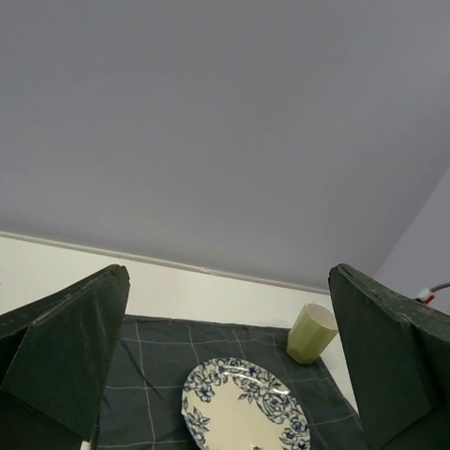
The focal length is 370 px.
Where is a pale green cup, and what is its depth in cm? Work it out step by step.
Location: (314, 328)
Edges: (298, 362), (326, 307)
Span in the image = √((326 - 298)² + (362 - 307)²) = 62 px
Real span ≈ 12.6 cm
Depth = focal length × real span / span in the image = 370 × 12.6 / 62 = 75.2 cm
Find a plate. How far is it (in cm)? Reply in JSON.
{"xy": [237, 407], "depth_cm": 58.0}
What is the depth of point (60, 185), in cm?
71.4
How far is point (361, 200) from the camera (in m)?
0.971
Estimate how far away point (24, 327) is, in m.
0.082
